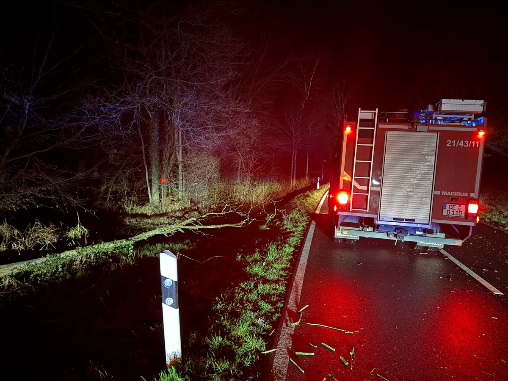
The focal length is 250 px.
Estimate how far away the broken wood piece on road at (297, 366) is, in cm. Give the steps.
Opposite edges: (289, 358), (303, 373)
True span ≈ 22.2 cm
Span in the image = √((303 − 289)² + (373 − 358)²) = 21 px
Depth = focal length × true span ÷ span in the image = 250 × 22.2 ÷ 21 = 264.3 cm
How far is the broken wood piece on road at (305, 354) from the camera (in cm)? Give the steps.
Opposite edges: (295, 354), (314, 355)
True span ≈ 21.7 cm
Span in the image = √((314 − 295)² + (355 − 354)²) = 19 px
Depth = focal length × true span ÷ span in the image = 250 × 21.7 ÷ 19 = 285.5 cm
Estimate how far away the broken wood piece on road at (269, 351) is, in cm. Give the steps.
Opposite edges: (259, 353), (276, 348)
True span ≈ 19.8 cm
Span in the image = √((276 − 259)² + (353 − 348)²) = 18 px
Depth = focal length × true span ÷ span in the image = 250 × 19.8 ÷ 18 = 275.0 cm
